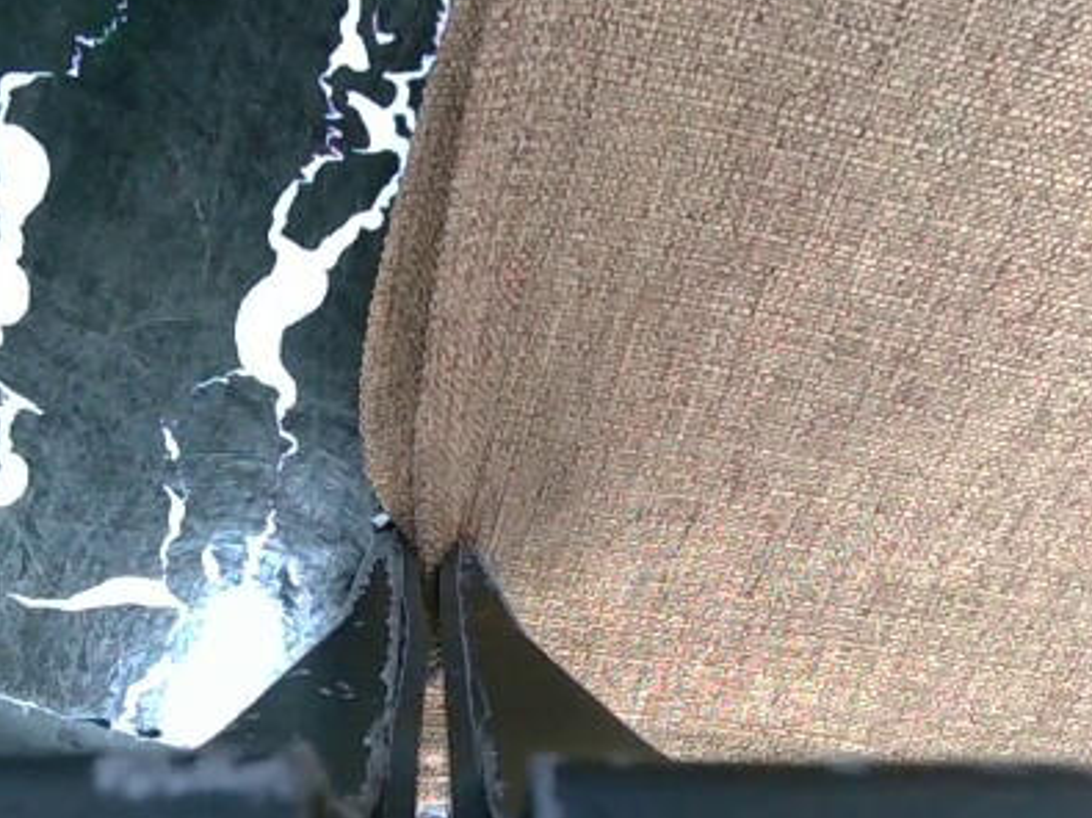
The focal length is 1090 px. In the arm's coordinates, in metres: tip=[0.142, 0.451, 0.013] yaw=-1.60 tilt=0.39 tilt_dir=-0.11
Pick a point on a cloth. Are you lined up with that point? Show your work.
Cloth: at (844, 321)
Spot straight below the gripper: (435, 569)
Gap right in the image: about 0.051 m
Gap up in the image: about 0.038 m
Image right, in the arm's axes = (cos(yaw), sin(yaw)) = (cos(-1.60), sin(-1.60)) = (-0.029, -1.000)
Image up, in the arm's axes = (-sin(yaw), cos(yaw)) = (1.000, -0.029)
Move = gap right * image right + gap up * image up = 0.051 * (-0.029, -1.000) + 0.038 * (1.000, -0.029) = (0.037, -0.052) m
Target = tip + move = (0.142, 0.451) + (0.037, -0.052) = (0.179, 0.399) m
Length of the move = sqrt(0.037^2 + (-0.052)^2) = 0.064 m
Lined up (within 0.02 m)? 0.064 >= 0.02, so no
